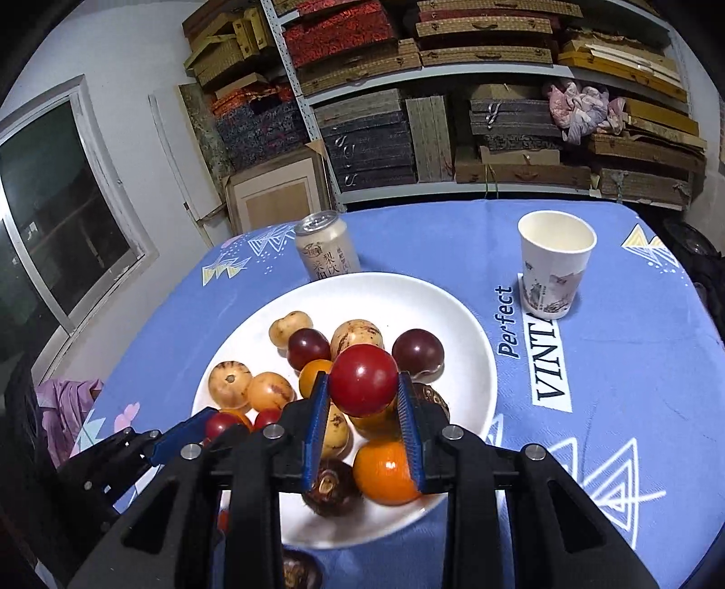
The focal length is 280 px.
Which has the lower depth value, the point at (404, 212) or the point at (341, 390)?

point at (341, 390)

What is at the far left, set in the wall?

A window with a white frame

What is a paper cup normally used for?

It is used for holding a drink.

For this image, determine the depth of the white printed cup at (555, 263). (in cm)

18.1

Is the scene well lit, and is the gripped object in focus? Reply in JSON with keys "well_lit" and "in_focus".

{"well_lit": true, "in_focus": true}

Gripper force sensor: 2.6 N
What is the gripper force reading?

2.6 N

